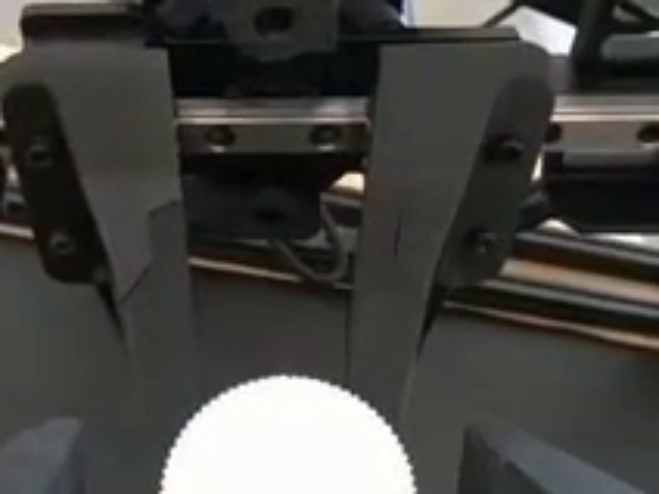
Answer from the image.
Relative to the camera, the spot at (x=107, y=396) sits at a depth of 0.52 meters.
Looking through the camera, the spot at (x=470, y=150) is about 0.17 meters away.
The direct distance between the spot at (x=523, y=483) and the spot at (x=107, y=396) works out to 0.46 meters.
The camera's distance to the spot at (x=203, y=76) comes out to 0.19 meters.
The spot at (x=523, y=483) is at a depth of 0.09 meters.
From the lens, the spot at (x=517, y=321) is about 0.68 meters away.
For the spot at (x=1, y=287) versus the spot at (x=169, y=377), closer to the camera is the spot at (x=169, y=377).
